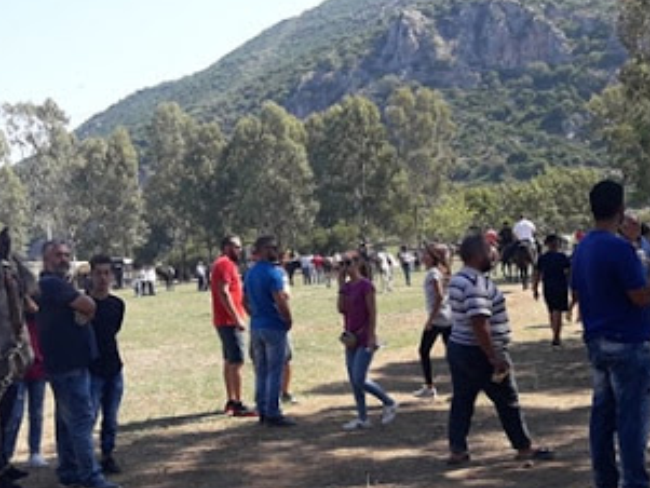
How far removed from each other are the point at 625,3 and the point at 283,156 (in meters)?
42.0

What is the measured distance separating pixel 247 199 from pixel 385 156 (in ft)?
36.9

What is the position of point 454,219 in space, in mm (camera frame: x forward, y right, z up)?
(69019, 9336, 1769)

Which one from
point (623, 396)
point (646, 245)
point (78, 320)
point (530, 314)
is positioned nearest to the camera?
point (623, 396)

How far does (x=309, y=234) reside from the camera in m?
72.8

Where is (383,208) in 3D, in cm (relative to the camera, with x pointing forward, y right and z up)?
(7274, 440, 273)

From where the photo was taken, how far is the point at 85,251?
78.0m

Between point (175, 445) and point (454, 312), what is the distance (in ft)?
12.1

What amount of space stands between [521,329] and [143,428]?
11.9m

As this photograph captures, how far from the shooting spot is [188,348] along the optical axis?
20.5 m

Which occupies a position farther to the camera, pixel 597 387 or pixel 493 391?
pixel 493 391

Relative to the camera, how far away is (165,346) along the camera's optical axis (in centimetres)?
2122

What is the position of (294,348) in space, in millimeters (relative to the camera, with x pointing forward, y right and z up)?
(18895, -641, -2157)

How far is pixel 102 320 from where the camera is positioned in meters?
8.89

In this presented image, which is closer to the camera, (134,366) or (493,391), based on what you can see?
(493,391)

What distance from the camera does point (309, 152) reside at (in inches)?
3005

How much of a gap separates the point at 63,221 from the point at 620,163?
44.1 m

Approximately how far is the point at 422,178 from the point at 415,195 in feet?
16.3

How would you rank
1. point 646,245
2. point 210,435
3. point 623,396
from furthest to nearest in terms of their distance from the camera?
1. point 646,245
2. point 210,435
3. point 623,396

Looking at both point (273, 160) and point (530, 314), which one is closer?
point (530, 314)

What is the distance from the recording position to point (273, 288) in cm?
1033

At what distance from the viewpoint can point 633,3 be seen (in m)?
31.1

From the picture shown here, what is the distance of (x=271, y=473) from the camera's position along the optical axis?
28.0ft
